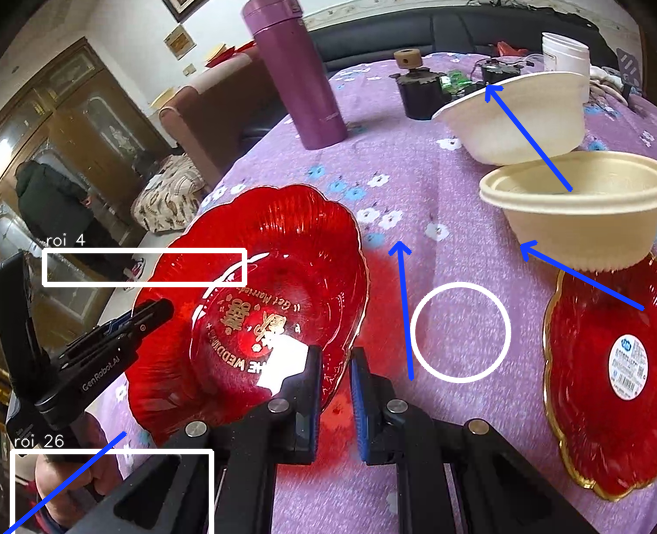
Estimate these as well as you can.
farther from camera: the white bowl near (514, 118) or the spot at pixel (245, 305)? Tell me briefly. Farther: the spot at pixel (245, 305)
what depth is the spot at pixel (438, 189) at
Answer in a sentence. The camera is 21.4 centimeters from the spot at pixel (438, 189).
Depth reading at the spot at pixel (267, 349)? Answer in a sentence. It's roughly 17.7 centimeters from the lens.
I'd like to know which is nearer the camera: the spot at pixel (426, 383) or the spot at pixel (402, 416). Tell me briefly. the spot at pixel (402, 416)
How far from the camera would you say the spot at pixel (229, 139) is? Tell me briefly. Approximately 121.9 centimeters.
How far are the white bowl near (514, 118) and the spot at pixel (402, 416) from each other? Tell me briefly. approx 18.6 centimeters
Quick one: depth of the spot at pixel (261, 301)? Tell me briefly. 20.0 centimeters from the camera.
